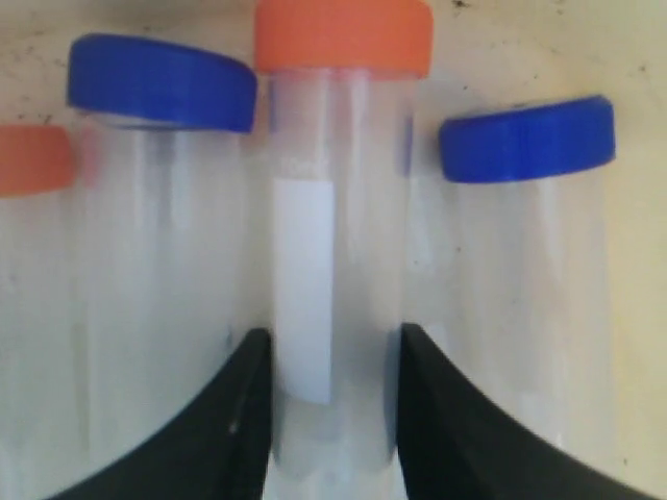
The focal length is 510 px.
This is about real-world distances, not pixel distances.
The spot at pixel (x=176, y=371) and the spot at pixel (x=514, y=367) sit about 81 millimetres from each other.
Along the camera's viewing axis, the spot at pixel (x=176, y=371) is 122 millimetres out.
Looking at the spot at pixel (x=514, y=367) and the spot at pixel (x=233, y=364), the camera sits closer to the spot at pixel (x=233, y=364).
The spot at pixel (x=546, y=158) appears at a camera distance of 95 millimetres.
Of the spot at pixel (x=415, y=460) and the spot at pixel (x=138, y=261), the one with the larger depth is the spot at pixel (x=138, y=261).
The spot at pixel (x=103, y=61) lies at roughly 86 millimetres from the camera.
